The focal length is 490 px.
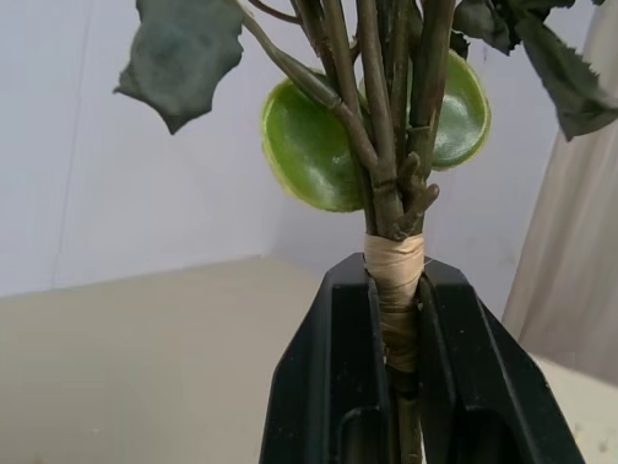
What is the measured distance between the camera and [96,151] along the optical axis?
551 millimetres

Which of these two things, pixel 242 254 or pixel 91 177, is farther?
pixel 242 254

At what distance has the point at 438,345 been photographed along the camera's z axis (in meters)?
0.068

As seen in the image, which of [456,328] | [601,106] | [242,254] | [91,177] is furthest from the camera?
[242,254]

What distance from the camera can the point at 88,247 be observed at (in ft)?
1.896

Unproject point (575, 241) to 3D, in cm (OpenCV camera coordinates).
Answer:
(72.7, 2.5, 126.0)

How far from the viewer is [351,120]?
78mm

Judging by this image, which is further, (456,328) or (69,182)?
(69,182)

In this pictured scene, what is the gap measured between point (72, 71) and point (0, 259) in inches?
8.01

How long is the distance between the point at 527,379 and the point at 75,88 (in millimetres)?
548

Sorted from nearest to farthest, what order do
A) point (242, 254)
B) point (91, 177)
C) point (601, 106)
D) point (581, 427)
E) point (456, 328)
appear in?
point (456, 328)
point (601, 106)
point (581, 427)
point (91, 177)
point (242, 254)

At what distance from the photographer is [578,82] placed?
0.295ft

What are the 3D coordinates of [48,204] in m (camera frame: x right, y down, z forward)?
(-0.274, -0.029, 0.523)

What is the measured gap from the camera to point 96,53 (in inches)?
20.39

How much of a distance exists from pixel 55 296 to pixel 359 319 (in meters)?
0.557

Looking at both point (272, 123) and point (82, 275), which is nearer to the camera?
point (272, 123)

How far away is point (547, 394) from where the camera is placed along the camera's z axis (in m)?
0.062

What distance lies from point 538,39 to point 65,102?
517 millimetres

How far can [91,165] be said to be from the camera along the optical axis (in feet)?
1.803

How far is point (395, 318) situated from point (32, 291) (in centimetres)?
55.7

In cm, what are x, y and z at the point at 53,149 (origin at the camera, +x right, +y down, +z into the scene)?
(-26.3, -8.5, 51.1)

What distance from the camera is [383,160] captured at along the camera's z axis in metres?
0.077
